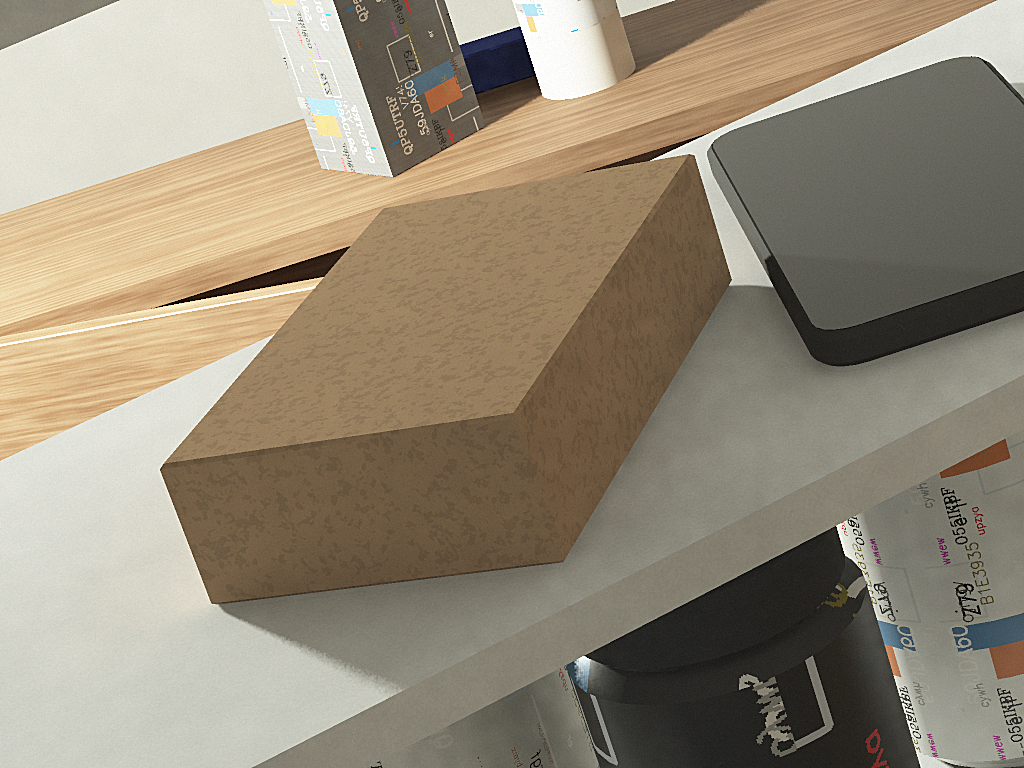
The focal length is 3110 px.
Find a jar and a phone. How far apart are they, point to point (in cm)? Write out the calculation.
Jar: pixel (753, 676), depth ≈ 62.7 cm
Phone: pixel (887, 208), depth ≈ 68.4 cm
Gap in the image plane ≈ 10.3 cm
Depth gap = 68.4 − 62.7 = 5.7 cm
Straight-line distance = √(gap in the image plane² + depth gap²) = √(10.3² + 5.7²) = 11.8 cm
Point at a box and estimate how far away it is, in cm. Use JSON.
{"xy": [453, 386], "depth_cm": 59.9}
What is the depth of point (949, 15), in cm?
181.0
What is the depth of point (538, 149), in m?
1.816
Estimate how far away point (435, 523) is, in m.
0.594
